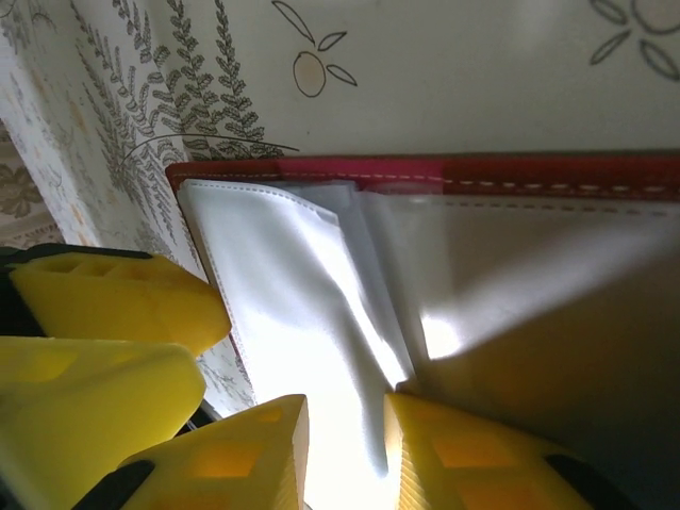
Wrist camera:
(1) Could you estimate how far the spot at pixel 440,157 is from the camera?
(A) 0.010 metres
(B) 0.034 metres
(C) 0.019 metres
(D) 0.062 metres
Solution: D
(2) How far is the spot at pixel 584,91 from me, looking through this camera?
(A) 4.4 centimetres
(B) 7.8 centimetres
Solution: A
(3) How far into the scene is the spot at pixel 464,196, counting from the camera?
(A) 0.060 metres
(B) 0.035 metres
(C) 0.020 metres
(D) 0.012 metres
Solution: A
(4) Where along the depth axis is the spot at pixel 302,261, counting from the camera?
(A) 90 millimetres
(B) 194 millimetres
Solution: A
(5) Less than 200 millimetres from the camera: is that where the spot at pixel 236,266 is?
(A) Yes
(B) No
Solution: A
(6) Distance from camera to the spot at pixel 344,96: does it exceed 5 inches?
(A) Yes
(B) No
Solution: B
